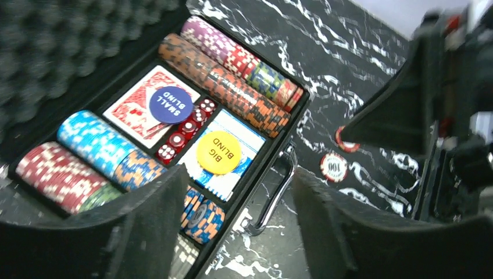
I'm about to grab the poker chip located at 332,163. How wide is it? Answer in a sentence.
The true width of the poker chip located at 332,163 is 4.0 centimetres.
